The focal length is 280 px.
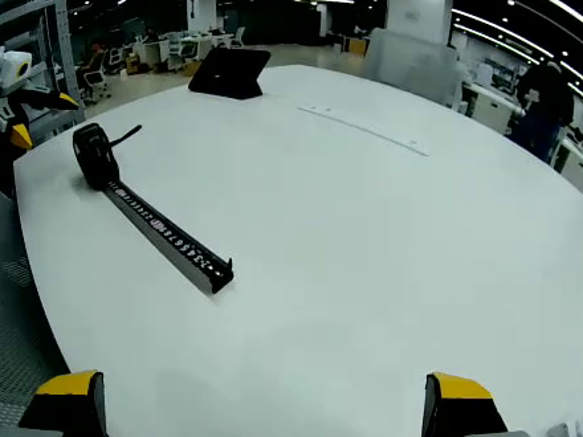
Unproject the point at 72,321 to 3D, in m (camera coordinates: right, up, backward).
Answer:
(-0.187, -0.087, -0.175)

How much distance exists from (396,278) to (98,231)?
0.316 meters

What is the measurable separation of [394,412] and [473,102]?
2.206 metres

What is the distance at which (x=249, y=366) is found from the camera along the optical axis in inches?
6.92

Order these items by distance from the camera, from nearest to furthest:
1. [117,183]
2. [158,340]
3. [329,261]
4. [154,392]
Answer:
[154,392], [158,340], [329,261], [117,183]

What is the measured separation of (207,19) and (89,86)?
8.702 feet

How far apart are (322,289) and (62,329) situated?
23.3 centimetres

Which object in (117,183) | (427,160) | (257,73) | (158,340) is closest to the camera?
(158,340)

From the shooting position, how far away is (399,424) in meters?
0.147

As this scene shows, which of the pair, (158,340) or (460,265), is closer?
(158,340)

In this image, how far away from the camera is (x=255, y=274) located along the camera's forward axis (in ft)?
0.779

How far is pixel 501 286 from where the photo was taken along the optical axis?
24.5 centimetres

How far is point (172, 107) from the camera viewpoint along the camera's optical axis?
0.546 meters

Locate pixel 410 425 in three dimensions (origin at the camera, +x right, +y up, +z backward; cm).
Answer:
(8.9, -14.3, -14.6)

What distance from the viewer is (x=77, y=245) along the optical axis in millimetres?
241

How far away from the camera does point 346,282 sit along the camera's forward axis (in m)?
0.239

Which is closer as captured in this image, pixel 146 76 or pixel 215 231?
pixel 215 231

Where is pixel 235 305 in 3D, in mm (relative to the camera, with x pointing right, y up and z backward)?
(-44, -69, -213)

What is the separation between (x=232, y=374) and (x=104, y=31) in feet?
19.287

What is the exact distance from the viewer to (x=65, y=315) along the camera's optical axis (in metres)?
0.178

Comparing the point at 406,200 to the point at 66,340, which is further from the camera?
the point at 406,200

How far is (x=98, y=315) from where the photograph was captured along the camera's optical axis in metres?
0.186

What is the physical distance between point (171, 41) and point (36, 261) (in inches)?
193.53
